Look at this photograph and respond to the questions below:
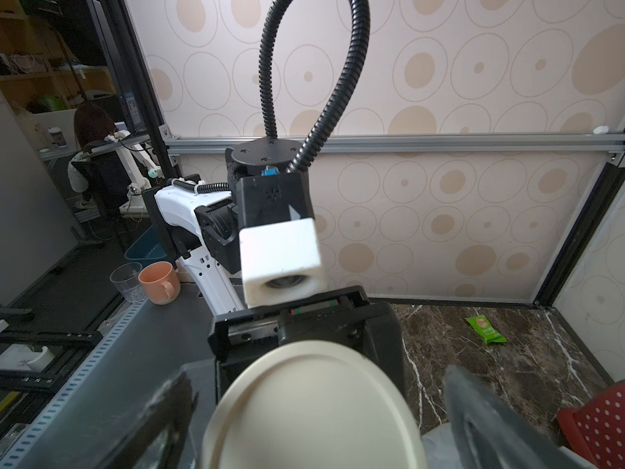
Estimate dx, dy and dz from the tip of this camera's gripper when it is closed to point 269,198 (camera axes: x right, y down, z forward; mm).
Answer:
(-20, -64, 11)

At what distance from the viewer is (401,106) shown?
552 mm

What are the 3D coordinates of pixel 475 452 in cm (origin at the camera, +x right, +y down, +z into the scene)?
(5.0, 6.2, 7.9)

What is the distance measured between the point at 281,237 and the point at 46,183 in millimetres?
3031

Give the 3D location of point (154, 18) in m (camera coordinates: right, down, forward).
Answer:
(-0.310, -0.396, 0.520)

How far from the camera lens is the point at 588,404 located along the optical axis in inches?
17.51

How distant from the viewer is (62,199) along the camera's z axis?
2.322 metres

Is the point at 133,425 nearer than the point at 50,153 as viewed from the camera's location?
Yes

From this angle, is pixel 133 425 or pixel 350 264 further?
pixel 350 264

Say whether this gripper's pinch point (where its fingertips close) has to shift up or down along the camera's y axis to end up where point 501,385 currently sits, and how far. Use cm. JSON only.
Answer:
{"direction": "down", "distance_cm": 25.5}

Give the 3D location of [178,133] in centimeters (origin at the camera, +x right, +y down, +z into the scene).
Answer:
(-32.0, -22.7, 63.3)

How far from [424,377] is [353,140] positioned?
0.517 m

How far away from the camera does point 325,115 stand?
139mm

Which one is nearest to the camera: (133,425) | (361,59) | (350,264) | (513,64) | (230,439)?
(133,425)

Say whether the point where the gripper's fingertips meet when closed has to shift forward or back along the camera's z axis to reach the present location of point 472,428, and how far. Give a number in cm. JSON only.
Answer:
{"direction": "back", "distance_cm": 1.7}

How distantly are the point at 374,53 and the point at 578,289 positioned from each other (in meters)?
0.750

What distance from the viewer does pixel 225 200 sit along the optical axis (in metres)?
0.304

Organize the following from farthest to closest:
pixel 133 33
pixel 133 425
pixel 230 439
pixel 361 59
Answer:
pixel 133 33, pixel 361 59, pixel 230 439, pixel 133 425

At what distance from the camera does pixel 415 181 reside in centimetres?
63.4

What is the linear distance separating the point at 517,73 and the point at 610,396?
549mm

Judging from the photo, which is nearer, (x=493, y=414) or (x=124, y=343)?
(x=493, y=414)

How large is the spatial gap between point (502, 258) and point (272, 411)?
2.737ft

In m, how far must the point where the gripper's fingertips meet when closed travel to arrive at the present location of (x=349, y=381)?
0.011

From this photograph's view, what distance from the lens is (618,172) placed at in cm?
54.6

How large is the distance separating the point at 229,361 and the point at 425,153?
0.594 metres

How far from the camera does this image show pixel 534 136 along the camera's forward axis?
21.01 inches

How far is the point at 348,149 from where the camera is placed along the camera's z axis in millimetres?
582
